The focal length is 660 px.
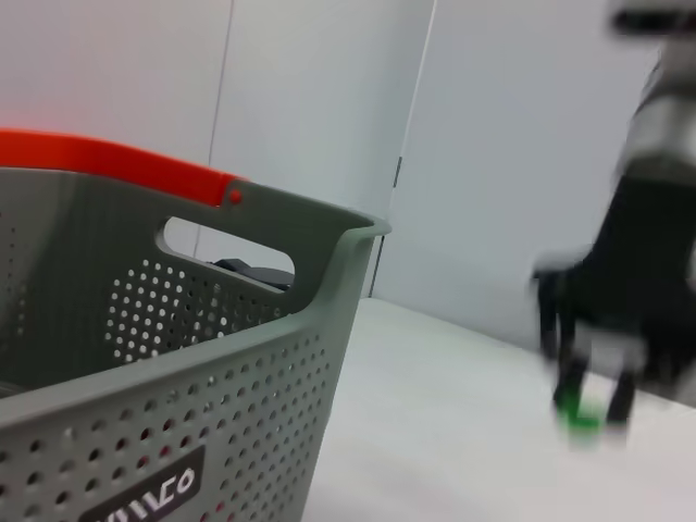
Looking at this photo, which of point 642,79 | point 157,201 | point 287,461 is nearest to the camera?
point 287,461

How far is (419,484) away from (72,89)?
364 millimetres

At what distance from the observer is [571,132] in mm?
829

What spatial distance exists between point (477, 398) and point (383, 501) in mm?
243

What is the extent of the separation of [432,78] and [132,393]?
0.763 meters

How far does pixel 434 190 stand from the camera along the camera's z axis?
0.905 meters

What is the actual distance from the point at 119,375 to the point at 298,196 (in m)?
0.219

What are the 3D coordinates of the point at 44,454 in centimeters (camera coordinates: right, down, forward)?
(-8.1, 5.2, 18.4)

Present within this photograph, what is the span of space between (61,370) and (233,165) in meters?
0.239

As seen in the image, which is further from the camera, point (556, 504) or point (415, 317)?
point (415, 317)

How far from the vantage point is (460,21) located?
86.1 cm

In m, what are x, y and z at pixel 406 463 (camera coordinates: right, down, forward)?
(0.049, 0.150, 0.502)

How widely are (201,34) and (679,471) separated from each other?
556mm

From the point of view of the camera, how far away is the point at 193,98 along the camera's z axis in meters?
0.549

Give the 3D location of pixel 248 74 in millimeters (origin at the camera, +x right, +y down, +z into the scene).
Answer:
(-83, -172, 598)

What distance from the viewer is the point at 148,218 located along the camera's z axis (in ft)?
1.494

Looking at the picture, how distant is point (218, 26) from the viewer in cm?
55.0

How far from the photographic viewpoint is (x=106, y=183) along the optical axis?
461mm

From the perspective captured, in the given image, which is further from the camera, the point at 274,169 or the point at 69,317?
the point at 274,169

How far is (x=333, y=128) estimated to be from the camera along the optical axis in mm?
744

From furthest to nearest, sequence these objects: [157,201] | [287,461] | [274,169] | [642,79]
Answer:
[642,79] > [274,169] > [157,201] > [287,461]

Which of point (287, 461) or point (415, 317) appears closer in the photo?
point (287, 461)

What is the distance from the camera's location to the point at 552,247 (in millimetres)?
856
